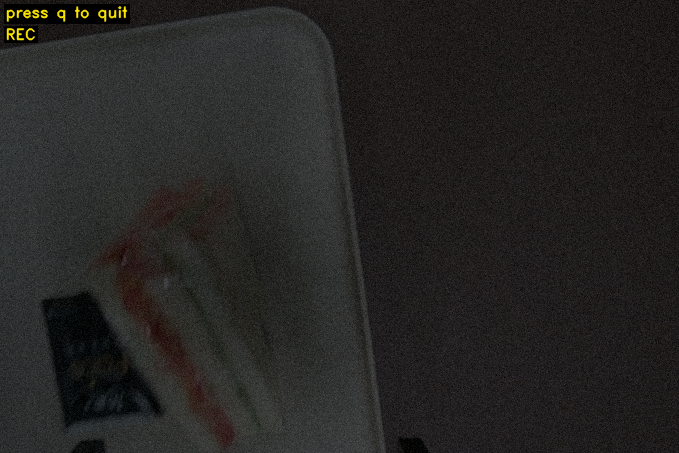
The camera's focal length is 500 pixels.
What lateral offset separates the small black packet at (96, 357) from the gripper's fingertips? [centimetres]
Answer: left by 9.1
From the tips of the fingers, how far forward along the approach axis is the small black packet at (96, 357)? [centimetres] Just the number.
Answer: 10.3
